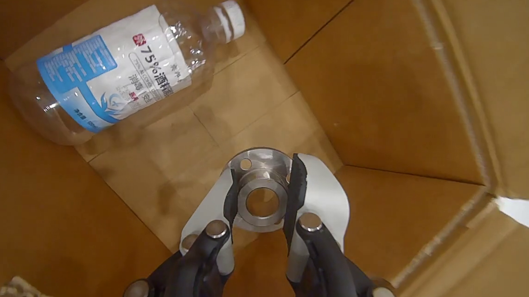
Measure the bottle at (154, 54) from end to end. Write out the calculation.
Real size ≈ 18.2 cm
Endpoints: (24, 118), (242, 12)
Size in pixels = √((242 - 24)² + (118 - 12)²) = 242 px
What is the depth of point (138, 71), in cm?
15.8
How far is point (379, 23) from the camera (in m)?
0.12
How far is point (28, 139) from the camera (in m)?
0.15
